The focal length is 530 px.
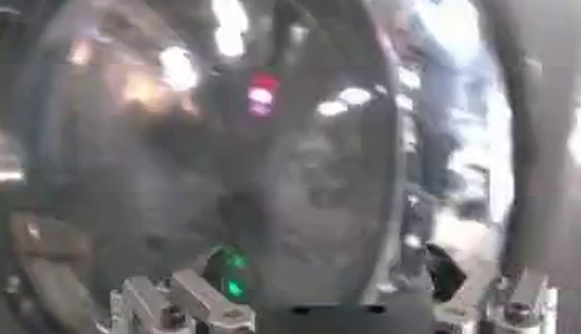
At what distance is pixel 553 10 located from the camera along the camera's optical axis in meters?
0.32

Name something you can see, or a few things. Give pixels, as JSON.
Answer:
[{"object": "dryer door", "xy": [189, 103]}]

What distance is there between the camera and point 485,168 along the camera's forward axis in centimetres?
32.4

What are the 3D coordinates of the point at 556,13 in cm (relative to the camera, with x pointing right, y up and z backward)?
(16.9, 9.7, -32.0)

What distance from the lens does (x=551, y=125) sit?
0.32 metres

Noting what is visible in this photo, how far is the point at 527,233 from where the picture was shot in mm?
323

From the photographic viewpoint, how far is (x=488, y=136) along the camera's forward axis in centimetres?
32.4

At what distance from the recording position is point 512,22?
12.68 inches

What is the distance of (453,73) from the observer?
32.4cm

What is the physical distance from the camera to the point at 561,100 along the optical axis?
322 millimetres
